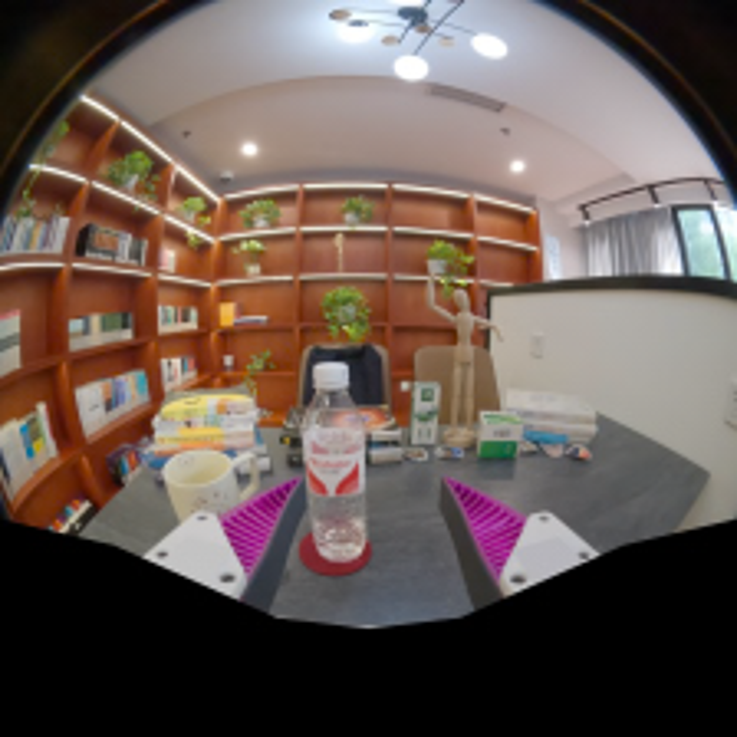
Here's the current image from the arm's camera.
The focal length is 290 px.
[request] Tell me how wide the bottle is. Tell me briefly.
[reply] Something like 0.05 metres.
[request] What's the distance from my viewpoint to the plant at (347, 310)? Tell me briefly.
[reply] Estimated at 2.34 metres.
